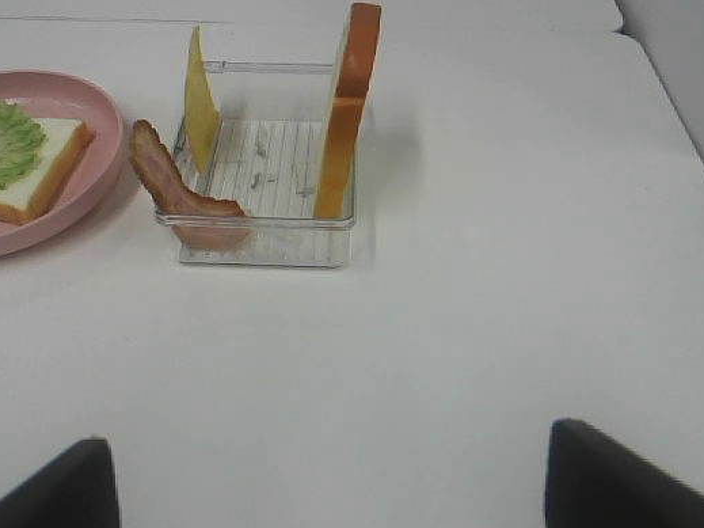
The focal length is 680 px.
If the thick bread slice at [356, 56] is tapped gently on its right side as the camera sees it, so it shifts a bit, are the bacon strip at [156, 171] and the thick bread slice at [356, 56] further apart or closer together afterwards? Closer together.
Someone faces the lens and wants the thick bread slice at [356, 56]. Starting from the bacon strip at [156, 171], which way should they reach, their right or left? Left.
